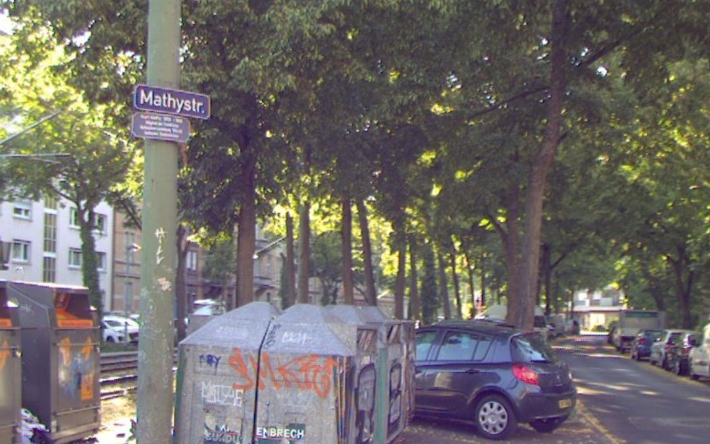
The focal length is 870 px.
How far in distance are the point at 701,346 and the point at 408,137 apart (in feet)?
32.8

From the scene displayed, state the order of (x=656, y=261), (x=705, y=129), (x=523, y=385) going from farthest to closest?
(x=656, y=261) → (x=705, y=129) → (x=523, y=385)

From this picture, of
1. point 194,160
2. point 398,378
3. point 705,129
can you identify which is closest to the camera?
point 398,378

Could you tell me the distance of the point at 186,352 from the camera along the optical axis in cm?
715

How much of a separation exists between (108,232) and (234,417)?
60553 mm

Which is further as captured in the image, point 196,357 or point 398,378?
point 398,378

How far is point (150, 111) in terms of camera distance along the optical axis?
704 cm

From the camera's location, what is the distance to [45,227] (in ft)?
187

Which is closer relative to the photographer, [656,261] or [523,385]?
[523,385]

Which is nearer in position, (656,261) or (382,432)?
(382,432)

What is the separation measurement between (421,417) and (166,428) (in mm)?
6210

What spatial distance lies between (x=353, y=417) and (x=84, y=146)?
27.5 m

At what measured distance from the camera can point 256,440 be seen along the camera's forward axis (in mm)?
6938

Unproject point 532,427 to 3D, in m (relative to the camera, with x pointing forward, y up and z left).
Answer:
(12.47, -2.83, -2.54)

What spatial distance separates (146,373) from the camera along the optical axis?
6.90m

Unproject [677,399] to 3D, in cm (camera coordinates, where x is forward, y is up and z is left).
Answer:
(1744, -339, -636)

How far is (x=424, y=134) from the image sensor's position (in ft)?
79.9

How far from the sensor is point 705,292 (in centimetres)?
6571

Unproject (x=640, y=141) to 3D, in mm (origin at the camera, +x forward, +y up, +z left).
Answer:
(23656, 1981, -7445)

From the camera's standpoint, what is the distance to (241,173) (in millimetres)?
15689

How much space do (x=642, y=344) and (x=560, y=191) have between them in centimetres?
1222

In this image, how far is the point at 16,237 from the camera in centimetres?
5383

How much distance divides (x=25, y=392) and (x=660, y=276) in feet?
192
